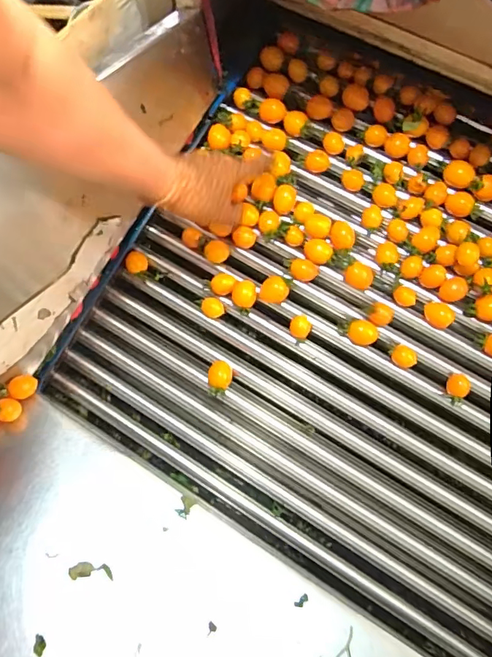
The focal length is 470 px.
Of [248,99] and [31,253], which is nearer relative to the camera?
[31,253]

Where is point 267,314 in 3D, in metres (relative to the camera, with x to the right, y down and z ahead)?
(0.026, -0.017, 0.566)

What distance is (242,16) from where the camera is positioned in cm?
56.4

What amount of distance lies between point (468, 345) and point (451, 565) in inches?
9.44

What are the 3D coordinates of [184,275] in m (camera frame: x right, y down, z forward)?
(-0.077, -0.067, 0.586)

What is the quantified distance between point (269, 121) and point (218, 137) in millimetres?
70

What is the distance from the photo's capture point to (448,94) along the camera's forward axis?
21.26 inches

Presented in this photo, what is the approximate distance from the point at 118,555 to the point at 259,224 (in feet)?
1.28

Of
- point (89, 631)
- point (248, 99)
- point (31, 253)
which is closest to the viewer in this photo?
point (89, 631)

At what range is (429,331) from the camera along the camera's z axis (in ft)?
1.78

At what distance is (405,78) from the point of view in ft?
1.83

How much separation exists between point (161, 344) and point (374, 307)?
0.856 ft

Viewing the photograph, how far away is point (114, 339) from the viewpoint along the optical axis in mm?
590

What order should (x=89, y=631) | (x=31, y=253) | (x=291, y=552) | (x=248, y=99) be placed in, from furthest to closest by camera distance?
(x=248, y=99) → (x=291, y=552) → (x=31, y=253) → (x=89, y=631)

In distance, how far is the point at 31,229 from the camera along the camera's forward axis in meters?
0.47

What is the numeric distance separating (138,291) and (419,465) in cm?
39.5

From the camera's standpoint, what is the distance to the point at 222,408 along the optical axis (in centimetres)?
56.0

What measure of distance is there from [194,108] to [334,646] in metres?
0.58

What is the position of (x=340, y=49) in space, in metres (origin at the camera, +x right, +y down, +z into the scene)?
(0.116, -0.342, 0.572)

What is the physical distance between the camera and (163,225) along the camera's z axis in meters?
0.60

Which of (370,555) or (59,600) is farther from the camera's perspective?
(370,555)

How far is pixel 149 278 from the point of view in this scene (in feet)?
1.95

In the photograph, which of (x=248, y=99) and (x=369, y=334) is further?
(x=248, y=99)
